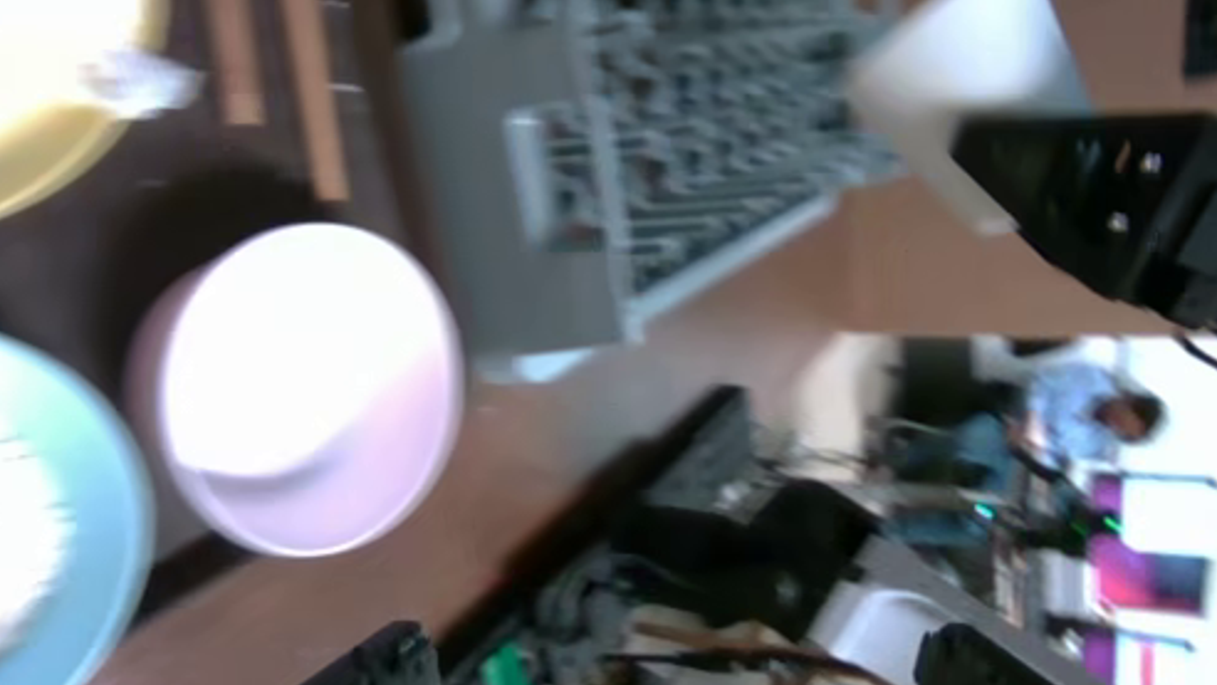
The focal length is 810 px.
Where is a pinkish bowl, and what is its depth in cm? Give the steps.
Pixel: (303, 382)
Endpoints: (165, 476), (447, 307)
Size in pixels = √((447 − 165)² + (476 − 307)²) = 329 px
Real size ≈ 12.2 cm
Distance = focal length × real size / size in pixels = 810 × 12.2 / 329 = 30.0 cm
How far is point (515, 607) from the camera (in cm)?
44.9
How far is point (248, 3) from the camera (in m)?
0.300
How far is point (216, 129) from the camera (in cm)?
29.3
